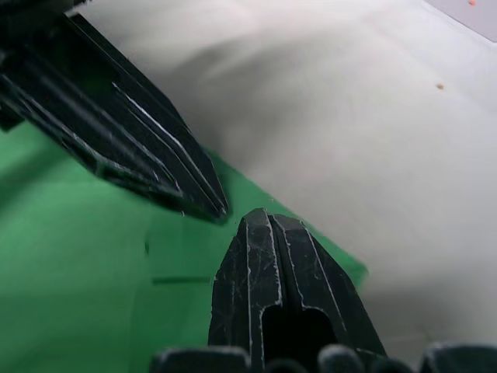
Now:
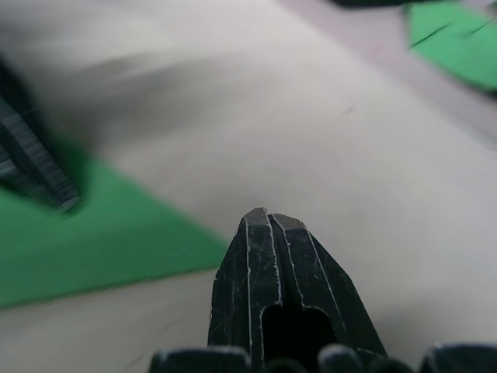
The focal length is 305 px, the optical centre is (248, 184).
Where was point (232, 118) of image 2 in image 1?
[321, 128]
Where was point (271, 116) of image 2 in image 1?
[361, 124]
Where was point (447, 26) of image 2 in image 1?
out of view
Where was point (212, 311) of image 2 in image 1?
on the gripper
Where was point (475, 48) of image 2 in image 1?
out of view
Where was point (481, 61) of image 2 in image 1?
out of view
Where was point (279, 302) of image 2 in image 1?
on the gripper
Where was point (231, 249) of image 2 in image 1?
on the gripper
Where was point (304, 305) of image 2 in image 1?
on the gripper
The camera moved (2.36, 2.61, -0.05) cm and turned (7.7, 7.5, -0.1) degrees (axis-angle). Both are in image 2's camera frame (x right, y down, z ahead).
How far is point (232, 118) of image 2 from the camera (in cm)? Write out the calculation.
Match in image 1: (321, 128)
Lens distortion: small
Corrected for the turn = (321, 128) rotated by (-7.7, -7.5, 0.1) degrees = (279, 171)
Parallax in y = 171 - 118 = 53 px
Pixels from centre = 171 - 184 = -13 px
Depth = (focal length * move down - pixels from centre * move ahead) / parallax = (305 * 2.61 - (-13) * (-0.05)) / 53 = (796.05 - 0.65) / 53 = 795.4 / 53 = 15.0 cm
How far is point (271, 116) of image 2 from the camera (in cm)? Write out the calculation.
Match in image 1: (361, 124)
Lens distortion: small
Corrected for the turn = (361, 124) rotated by (-7.7, -7.5, 0.1) degrees = (316, 167)
Parallax in y = 167 - 116 = 51 px
Pixels from centre = 167 - 184 = -17 px
Depth = (focal length * move down - pixels from centre * move ahead) / parallax = (305 * 2.61 - (-17) * (-0.05)) / 51 = (796.05 - 0.85) / 51 = 795.2 / 51 = 15.6 cm
